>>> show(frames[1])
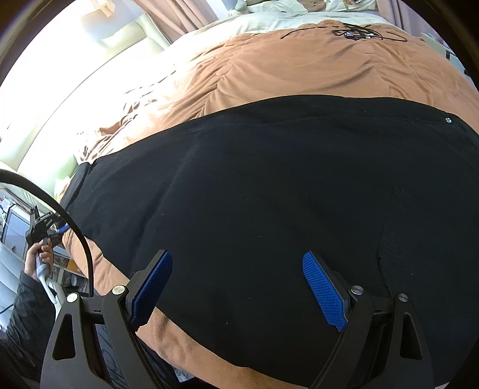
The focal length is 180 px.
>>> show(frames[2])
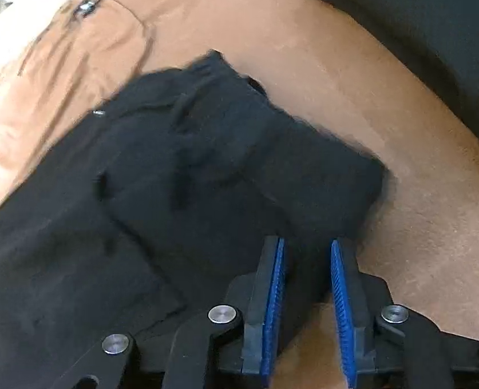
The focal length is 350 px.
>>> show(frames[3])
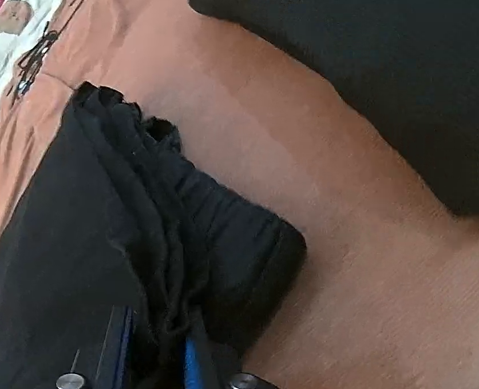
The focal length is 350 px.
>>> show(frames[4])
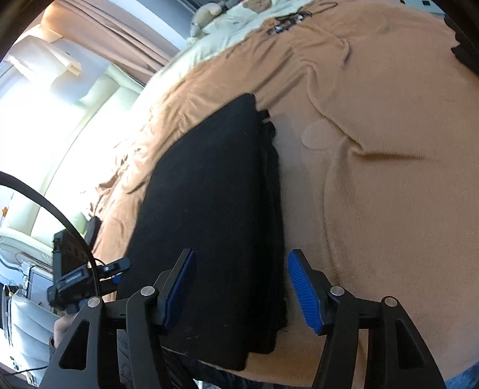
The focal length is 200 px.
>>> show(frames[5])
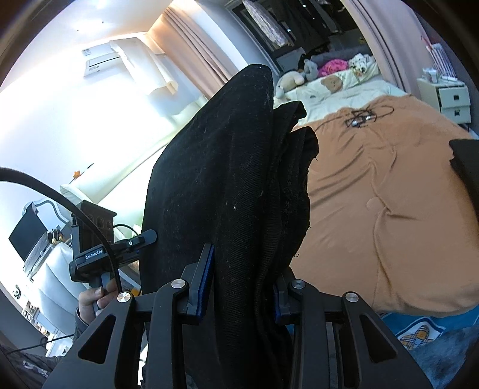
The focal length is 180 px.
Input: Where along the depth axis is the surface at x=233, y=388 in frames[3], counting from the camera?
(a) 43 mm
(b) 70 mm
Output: b
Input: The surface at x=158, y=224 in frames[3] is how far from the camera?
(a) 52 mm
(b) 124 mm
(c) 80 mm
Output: b
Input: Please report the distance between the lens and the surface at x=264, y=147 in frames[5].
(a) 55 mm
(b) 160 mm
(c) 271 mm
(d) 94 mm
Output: d
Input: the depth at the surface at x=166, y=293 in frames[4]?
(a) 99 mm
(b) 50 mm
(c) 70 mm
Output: c
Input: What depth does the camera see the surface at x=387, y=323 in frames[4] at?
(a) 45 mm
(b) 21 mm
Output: a
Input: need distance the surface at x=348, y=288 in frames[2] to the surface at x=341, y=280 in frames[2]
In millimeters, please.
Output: 5 mm
